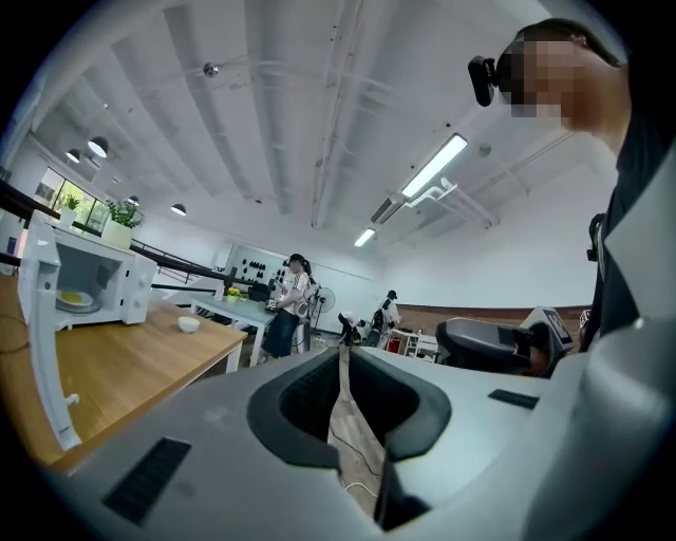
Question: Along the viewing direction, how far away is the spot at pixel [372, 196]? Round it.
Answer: 3.24 metres

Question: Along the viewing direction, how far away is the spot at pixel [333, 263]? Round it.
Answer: 5.28 metres

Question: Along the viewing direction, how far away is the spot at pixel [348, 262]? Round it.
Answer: 5.39 metres

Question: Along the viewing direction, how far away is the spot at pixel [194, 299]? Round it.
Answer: 1.12 metres

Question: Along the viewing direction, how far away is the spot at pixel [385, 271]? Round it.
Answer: 5.70 metres

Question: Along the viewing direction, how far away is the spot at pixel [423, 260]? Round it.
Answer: 3.88 metres

